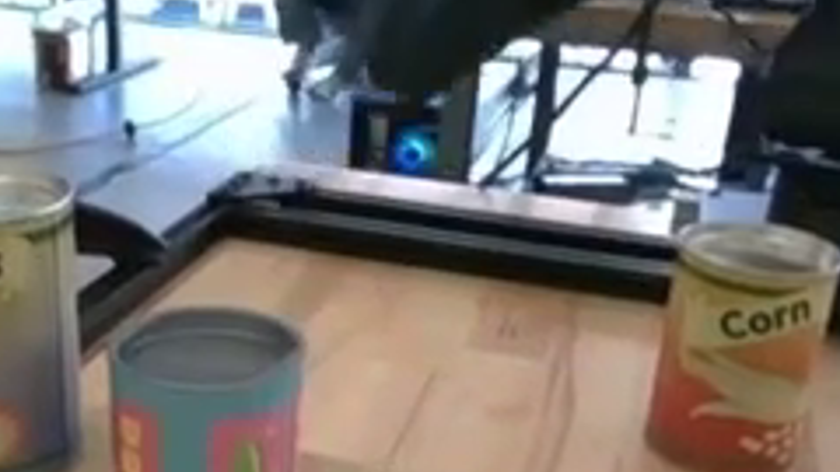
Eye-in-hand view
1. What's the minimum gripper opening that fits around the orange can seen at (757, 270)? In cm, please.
6.1cm.
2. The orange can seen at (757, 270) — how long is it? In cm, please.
10.9cm.
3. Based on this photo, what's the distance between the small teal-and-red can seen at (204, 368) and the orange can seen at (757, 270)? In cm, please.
23.9cm.
